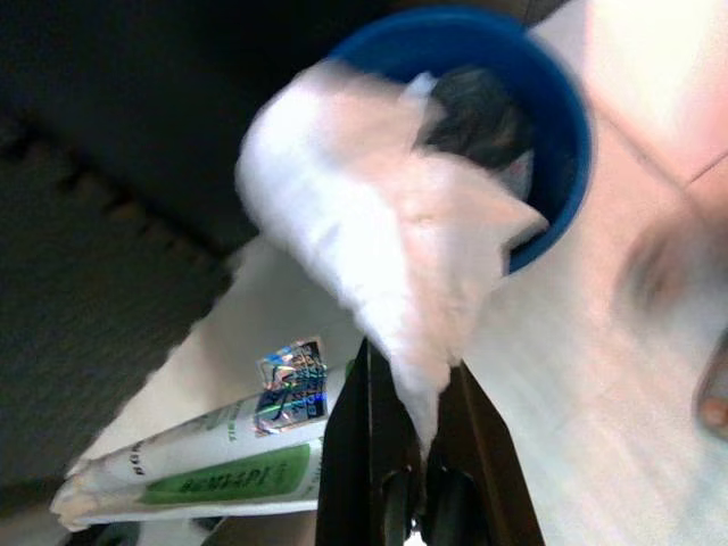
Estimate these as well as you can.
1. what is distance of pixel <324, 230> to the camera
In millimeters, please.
The depth is 108 millimeters.
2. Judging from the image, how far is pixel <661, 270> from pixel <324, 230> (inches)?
Somewhere around 25.4 inches.
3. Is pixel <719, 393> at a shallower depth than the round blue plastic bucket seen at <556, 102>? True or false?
false
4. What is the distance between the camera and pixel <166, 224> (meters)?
About 0.505 meters from the camera.
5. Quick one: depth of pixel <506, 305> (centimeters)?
The camera is 63.1 centimeters from pixel <506, 305>.
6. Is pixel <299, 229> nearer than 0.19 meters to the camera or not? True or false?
true
